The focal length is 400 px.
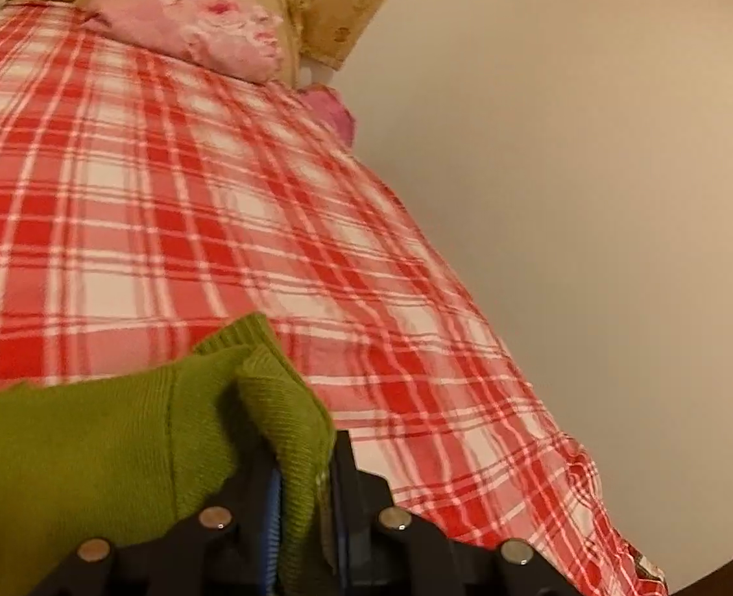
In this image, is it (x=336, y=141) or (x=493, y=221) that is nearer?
(x=336, y=141)

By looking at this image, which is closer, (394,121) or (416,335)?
(416,335)

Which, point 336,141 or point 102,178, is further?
point 336,141

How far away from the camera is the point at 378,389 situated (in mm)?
317

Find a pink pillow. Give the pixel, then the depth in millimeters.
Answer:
(194, 19), 688 millimeters

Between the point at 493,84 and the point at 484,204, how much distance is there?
503 mm

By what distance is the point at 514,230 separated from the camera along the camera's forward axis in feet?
4.226

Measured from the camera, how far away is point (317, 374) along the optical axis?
286 mm

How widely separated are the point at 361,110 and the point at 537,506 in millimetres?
1665

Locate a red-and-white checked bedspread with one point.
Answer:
(58, 191)

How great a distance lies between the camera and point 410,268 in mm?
544

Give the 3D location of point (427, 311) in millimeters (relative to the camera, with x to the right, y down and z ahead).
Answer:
(74, 15, 477)

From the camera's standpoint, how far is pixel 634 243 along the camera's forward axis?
1014 millimetres

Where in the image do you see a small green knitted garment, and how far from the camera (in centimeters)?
(58,471), 9.0 centimeters

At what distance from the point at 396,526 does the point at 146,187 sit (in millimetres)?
352

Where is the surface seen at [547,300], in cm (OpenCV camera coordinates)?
(59.0, -0.4, 120.1)

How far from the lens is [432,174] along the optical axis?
4.958 feet

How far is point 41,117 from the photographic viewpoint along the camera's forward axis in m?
0.284

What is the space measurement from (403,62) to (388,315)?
155.4 cm

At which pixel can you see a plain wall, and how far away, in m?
(609,158), 1.068 m

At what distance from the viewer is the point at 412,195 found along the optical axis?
1570 millimetres
